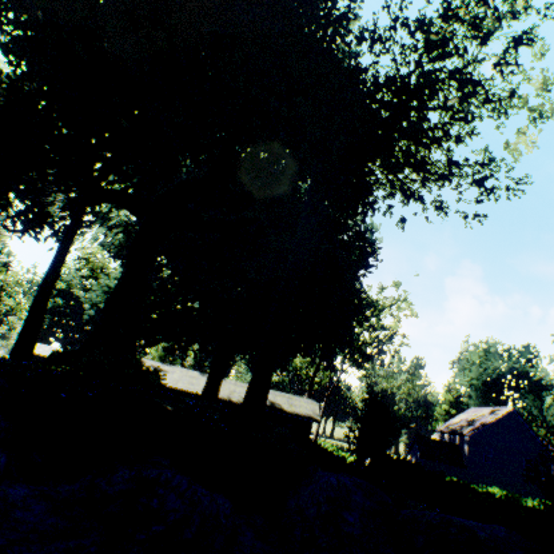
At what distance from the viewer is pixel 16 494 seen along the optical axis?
8130 millimetres

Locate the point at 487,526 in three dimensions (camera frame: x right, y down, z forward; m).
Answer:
(5.12, 6.00, 10.04)

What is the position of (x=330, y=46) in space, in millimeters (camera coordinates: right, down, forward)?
(3060, -12891, 23018)

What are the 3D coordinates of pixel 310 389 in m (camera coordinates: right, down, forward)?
(4.97, 15.39, 59.64)

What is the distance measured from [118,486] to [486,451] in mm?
63141

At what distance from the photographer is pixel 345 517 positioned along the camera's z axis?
1018 cm

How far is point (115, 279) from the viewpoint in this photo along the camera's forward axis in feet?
130

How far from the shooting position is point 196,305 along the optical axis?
48605mm

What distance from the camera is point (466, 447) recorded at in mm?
49286

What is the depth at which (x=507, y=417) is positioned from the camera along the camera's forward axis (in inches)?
1973

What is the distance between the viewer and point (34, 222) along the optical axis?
1118 inches

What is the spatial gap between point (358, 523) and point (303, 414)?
37.6m

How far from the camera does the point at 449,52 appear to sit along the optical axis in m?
14.3

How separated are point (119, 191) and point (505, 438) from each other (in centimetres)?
4968

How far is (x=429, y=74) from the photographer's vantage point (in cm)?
1314
